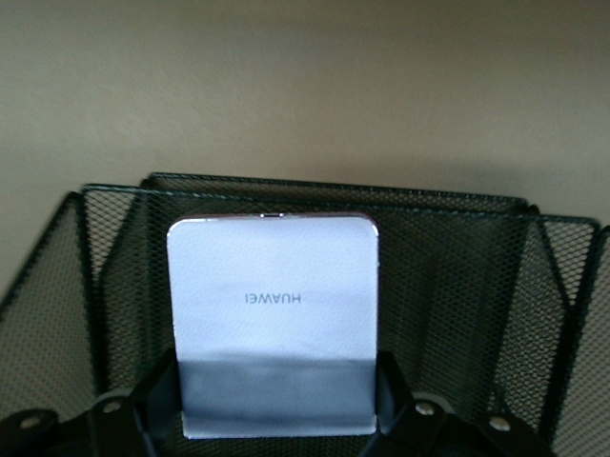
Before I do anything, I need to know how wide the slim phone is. 3.0 inches wide.
